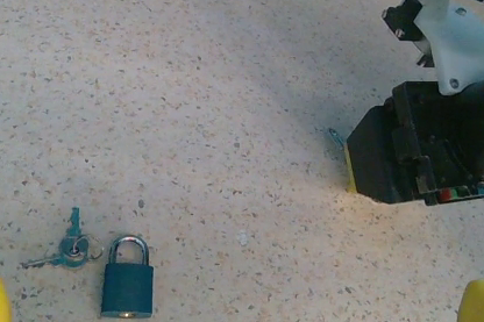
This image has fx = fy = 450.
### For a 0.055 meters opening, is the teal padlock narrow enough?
Yep

